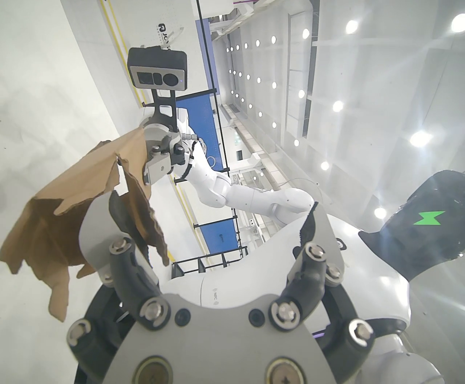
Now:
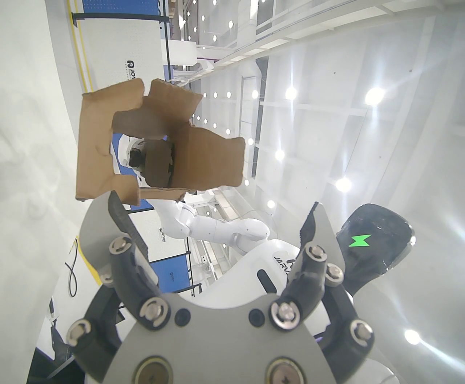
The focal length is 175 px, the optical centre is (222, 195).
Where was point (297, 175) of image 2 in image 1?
[359, 130]
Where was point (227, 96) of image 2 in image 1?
[272, 42]
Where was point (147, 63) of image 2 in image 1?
[179, 23]
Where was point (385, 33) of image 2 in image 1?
out of view
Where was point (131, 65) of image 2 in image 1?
[163, 29]
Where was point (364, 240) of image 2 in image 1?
[435, 217]
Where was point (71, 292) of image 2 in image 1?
hidden
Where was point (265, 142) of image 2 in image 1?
[320, 92]
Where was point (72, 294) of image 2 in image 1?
hidden
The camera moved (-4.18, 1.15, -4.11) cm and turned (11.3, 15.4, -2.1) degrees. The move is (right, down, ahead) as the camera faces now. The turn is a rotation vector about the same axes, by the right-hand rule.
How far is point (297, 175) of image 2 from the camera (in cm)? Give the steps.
Match in image 1: (359, 130)
Lens distortion: too large to triangulate
Depth by eye ~ 478.1 cm
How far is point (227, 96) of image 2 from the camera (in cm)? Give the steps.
Match in image 1: (272, 42)
Lens distortion: too large to triangulate
Depth by eye ~ 651.5 cm
